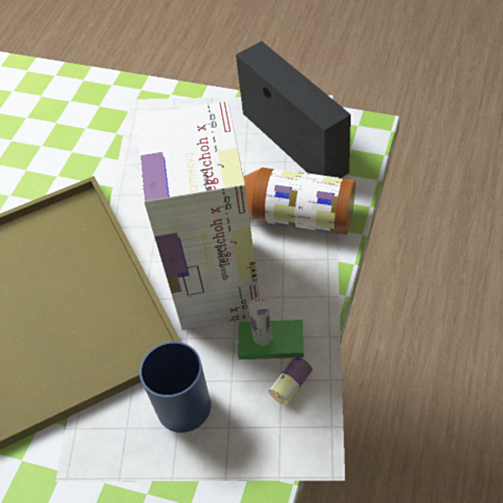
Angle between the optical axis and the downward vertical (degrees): 37
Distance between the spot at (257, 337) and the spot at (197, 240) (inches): 6.0
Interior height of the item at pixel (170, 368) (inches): 3.4
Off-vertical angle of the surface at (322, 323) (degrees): 90
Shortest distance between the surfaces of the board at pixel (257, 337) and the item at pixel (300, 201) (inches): 5.0
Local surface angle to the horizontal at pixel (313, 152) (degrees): 90
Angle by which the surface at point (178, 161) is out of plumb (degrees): 90
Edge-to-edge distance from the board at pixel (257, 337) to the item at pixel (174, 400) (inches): 2.1
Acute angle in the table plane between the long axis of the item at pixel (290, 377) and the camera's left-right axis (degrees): 54
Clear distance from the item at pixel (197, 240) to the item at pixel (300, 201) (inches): 0.6
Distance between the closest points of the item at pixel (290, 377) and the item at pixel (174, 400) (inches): 2.6
